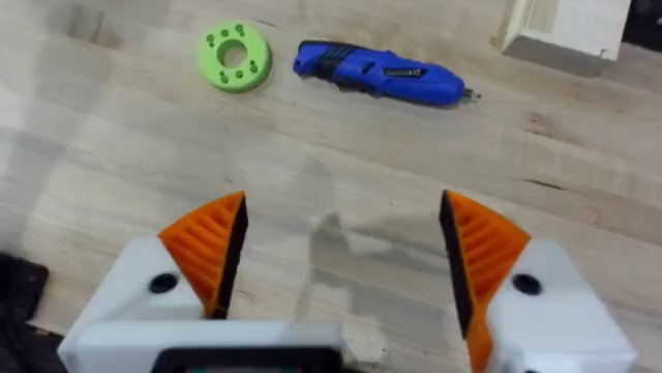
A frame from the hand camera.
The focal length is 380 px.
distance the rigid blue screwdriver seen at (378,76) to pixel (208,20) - 23.9 cm
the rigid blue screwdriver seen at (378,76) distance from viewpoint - 44.0 cm
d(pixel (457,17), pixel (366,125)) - 18.4 cm
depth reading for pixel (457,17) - 48.5 cm
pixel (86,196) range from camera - 47.6 cm
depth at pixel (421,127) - 47.2 cm
